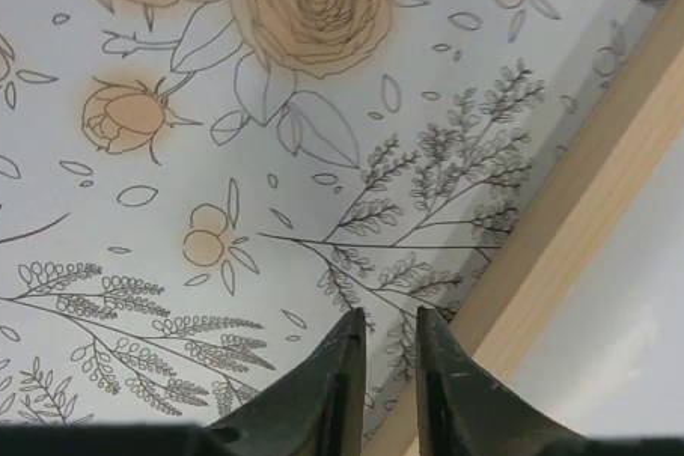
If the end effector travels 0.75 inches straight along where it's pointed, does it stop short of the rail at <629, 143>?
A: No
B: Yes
B

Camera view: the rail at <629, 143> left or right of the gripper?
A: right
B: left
A

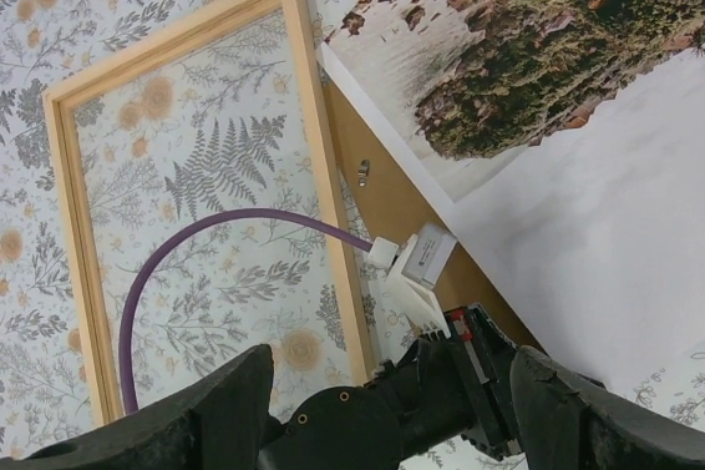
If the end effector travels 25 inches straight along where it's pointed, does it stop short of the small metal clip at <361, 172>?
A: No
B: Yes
A

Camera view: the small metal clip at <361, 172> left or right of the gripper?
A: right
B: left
B

